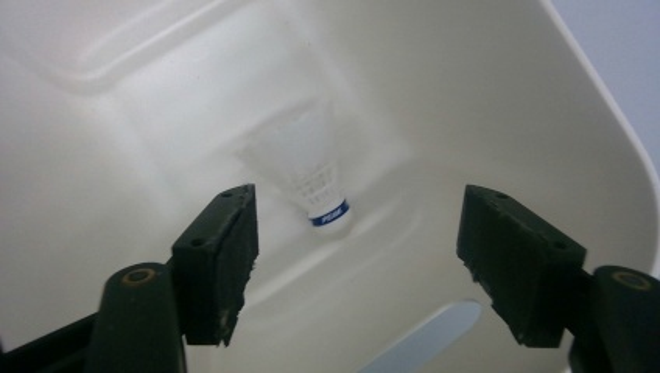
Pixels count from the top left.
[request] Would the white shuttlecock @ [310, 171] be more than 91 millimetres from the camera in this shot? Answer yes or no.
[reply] yes
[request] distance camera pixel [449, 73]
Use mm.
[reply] 236 millimetres
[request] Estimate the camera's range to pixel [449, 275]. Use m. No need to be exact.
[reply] 0.23 metres
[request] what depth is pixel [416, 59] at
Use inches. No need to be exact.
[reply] 9 inches
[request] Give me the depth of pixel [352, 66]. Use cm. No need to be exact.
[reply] 23 centimetres
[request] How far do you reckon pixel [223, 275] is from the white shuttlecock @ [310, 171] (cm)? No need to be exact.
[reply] 16 centimetres
